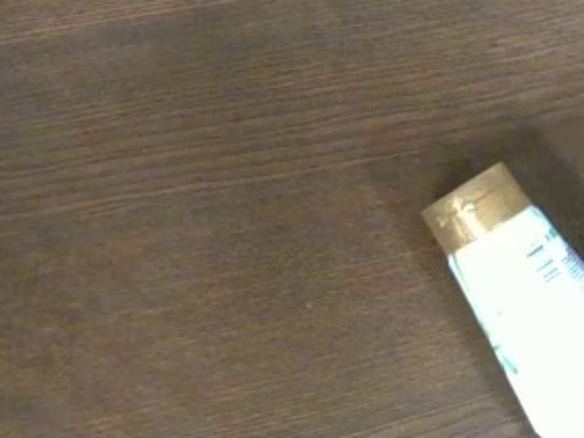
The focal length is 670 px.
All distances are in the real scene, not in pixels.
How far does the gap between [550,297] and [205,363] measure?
17.3 centimetres

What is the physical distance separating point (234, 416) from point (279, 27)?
8.33 inches

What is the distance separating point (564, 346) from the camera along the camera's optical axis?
0.974 feet

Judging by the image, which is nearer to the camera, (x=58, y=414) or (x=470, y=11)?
(x=58, y=414)

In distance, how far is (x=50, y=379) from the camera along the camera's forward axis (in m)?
0.35

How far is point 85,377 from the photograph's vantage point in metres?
0.34

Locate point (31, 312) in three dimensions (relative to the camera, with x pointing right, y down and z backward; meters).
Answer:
(-0.134, 0.048, -0.353)

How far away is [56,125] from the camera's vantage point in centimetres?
37.1

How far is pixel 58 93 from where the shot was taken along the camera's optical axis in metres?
0.37

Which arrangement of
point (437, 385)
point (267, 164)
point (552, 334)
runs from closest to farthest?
point (552, 334) → point (437, 385) → point (267, 164)

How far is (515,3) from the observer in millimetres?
372

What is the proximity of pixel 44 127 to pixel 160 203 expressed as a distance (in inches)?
3.05

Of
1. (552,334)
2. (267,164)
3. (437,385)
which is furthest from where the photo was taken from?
(267,164)

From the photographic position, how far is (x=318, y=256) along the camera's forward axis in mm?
351

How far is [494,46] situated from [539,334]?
166 millimetres

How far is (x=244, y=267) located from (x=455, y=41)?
17.2cm

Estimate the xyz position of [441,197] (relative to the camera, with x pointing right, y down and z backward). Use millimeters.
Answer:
(81, -12, -353)

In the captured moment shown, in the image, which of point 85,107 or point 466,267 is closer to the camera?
point 466,267

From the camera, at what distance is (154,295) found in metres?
0.35

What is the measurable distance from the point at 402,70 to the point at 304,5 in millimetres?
67

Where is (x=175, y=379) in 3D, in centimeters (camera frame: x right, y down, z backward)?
(-5.9, 8.2, -34.3)

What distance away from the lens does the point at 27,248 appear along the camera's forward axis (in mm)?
359
